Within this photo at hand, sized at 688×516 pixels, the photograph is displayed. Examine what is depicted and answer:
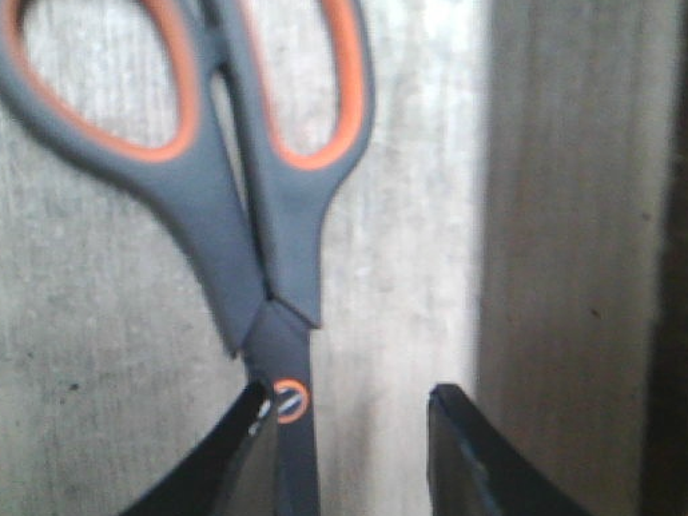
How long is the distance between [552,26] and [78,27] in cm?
13.4

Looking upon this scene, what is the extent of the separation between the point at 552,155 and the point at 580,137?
0.013 m

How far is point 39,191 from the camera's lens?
0.461 ft

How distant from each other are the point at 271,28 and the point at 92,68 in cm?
4.2

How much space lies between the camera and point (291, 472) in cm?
17.2

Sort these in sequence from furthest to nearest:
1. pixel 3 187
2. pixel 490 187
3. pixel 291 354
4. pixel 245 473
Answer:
pixel 490 187 > pixel 291 354 > pixel 3 187 > pixel 245 473

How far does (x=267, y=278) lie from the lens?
158 millimetres

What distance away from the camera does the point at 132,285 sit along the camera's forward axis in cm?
15.2

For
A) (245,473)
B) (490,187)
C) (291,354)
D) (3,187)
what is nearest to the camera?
(245,473)

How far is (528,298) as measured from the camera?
205 millimetres

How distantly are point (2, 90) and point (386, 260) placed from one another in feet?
0.325

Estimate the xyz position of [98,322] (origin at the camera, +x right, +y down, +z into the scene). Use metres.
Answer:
(-0.055, 0.015, 0.150)

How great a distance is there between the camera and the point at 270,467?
109 mm

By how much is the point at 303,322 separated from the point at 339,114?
54mm

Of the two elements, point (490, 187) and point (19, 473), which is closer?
point (19, 473)

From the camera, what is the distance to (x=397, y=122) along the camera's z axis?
0.178m

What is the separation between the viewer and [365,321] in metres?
0.181

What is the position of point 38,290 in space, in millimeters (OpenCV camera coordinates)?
(-65, 7, 144)

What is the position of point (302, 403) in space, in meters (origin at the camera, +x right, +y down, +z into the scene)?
(-0.011, 0.037, 0.169)

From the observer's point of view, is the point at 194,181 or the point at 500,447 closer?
the point at 500,447

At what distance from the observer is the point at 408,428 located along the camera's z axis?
0.625 ft

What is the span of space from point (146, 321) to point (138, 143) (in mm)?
41
